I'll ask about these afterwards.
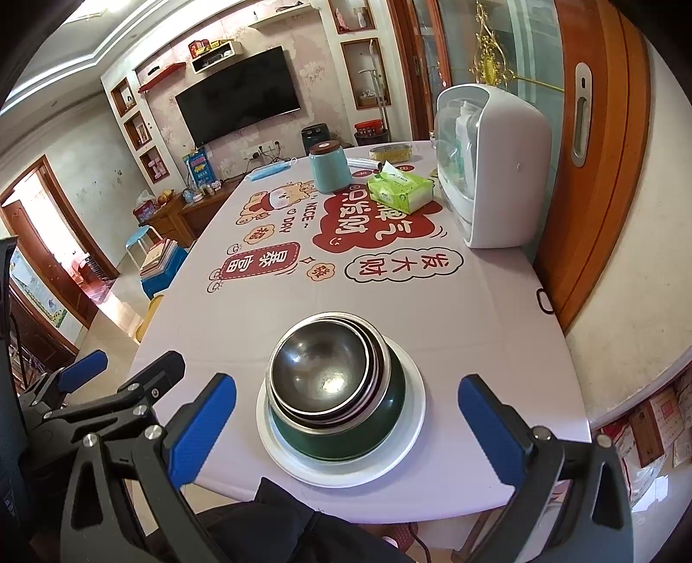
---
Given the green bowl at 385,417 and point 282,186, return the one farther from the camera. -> Point 282,186.
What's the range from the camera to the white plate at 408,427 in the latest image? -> 28.1 cm.
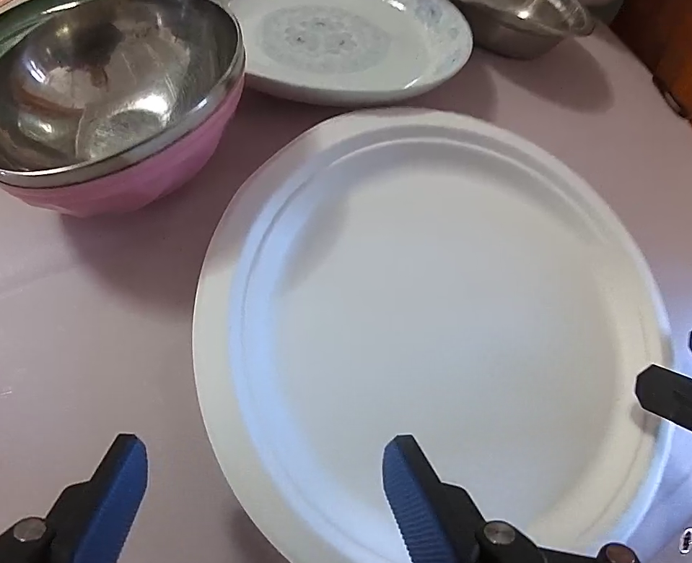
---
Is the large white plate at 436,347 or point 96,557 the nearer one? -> Point 96,557.
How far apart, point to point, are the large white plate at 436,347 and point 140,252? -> 13.3 cm.
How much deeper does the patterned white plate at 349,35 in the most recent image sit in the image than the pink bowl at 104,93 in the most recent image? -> 8.5 cm.
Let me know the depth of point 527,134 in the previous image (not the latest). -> 26.0 cm.
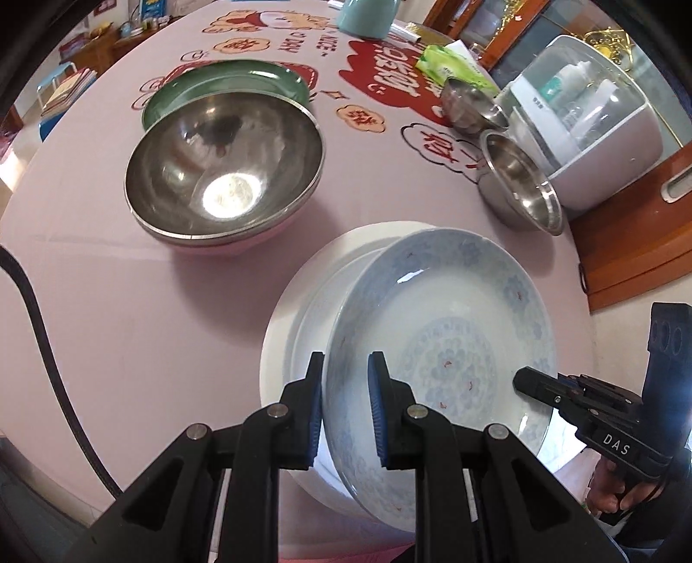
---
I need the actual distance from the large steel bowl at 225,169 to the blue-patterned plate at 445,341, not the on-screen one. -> 17.9 cm.
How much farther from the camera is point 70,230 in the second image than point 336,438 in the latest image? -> 7.8 cm.
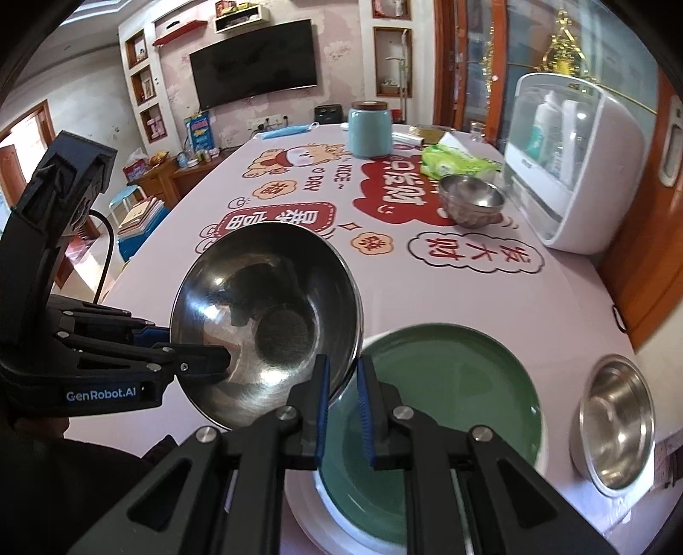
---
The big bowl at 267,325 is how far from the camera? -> 17.3 cm.
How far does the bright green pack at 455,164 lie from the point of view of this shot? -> 41.5 cm.
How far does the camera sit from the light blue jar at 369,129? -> 50.7 cm.
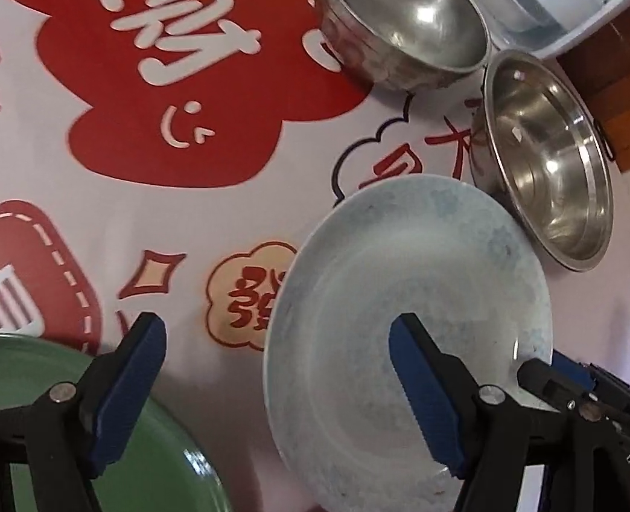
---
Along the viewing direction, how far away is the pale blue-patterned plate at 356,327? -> 17.6 cm.
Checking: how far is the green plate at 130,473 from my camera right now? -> 13.3 cm.
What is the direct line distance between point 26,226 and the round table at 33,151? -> 3.9 cm.
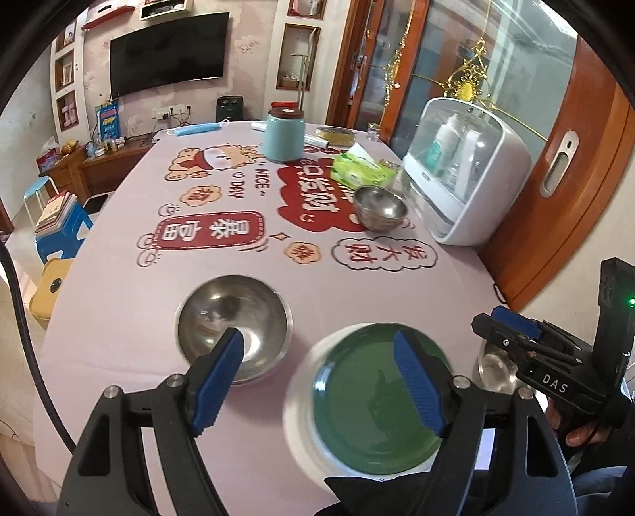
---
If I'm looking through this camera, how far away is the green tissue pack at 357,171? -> 51.9 cm.
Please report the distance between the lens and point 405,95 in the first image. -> 156.3 cm.
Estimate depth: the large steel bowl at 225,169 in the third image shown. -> 15.2 cm.
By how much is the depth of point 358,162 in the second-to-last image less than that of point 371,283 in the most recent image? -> 18.0 cm.
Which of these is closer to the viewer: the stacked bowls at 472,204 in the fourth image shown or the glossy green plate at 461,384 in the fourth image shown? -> The glossy green plate.
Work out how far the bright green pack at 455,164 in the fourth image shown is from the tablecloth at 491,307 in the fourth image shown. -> 30.1 cm.
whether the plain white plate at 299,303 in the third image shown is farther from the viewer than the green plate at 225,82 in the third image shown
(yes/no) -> No.
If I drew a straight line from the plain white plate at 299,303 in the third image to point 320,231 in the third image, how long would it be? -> 6.6 cm.
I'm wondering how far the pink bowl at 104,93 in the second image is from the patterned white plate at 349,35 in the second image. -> 15.9 cm.
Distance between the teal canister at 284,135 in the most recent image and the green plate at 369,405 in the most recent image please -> 59.0 cm.
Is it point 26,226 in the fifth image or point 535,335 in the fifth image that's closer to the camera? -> Point 26,226 in the fifth image.
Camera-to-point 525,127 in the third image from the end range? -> 33.2 cm.
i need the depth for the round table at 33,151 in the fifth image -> 14.0 cm.
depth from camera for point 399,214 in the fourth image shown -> 39.6 cm.
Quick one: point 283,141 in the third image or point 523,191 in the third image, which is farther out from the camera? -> Point 523,191 in the third image.
